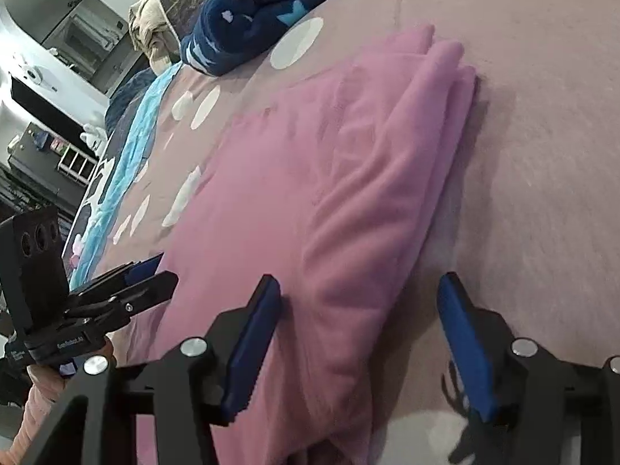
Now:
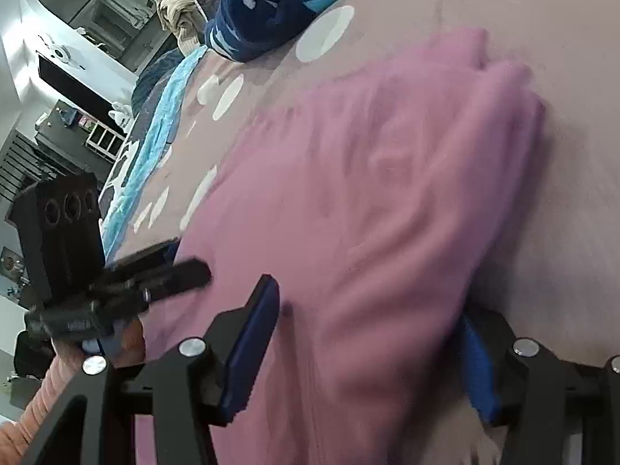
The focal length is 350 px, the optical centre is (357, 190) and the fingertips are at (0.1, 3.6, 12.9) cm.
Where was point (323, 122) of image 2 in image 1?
[297, 113]
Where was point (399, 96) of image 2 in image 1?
[362, 81]
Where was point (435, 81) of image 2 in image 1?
[390, 66]
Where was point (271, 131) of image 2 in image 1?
[250, 129]
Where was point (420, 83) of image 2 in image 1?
[379, 69]
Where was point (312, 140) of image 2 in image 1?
[289, 128]
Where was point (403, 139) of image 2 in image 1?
[365, 114]
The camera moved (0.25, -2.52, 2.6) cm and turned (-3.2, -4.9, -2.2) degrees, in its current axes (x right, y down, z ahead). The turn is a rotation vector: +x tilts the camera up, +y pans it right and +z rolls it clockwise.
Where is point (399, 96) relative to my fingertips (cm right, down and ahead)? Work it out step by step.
In image 1: (362, 81)
Lens distortion: small
Corrected for the turn = (362, 81) rotated by (3.2, 4.9, 2.2) degrees = (397, 59)
Shift in y = 59 - 96 = -37 px
Pixels from centre = 59 - 190 = -131 px
Depth = (focal length * move down - pixels from centre * move ahead) / shift = (350 * (-2.52) - (-131) * 2.6) / (-37) = (-882 - (-340.6)) / (-37) = -541.4 / (-37) = 14.6 cm
Right of the camera: about 1.8 cm
Down from the camera: about -4.1 cm
Offset = (right, down, depth) - fingertips = (1.8, -4.1, 14.6) - (0.1, 3.6, 12.9) = (1.7, -7.7, 1.7) cm
If I closed now, would that point be between the fingertips? no
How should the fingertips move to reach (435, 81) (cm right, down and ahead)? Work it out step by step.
In image 1: (390, 66)
Lens distortion: small
Corrected for the turn = (390, 66) rotated by (3.2, 4.9, 2.2) degrees = (427, 44)
Shift in y = 44 - 81 = -37 px
Pixels from centre = 44 - 190 = -146 px
Depth = (focal length * move down - pixels from centre * move ahead) / shift = (350 * (-2.52) - (-146) * 2.6) / (-37) = (-882 - (-379.6)) / (-37) = -502.4 / (-37) = 13.6 cm
Right of the camera: about 3.2 cm
Down from the camera: about -4.5 cm
Offset = (right, down, depth) - fingertips = (3.2, -4.5, 13.6) - (0.1, 3.6, 12.9) = (3.1, -8.1, 0.7) cm
If I closed now, would that point be between the fingertips? no
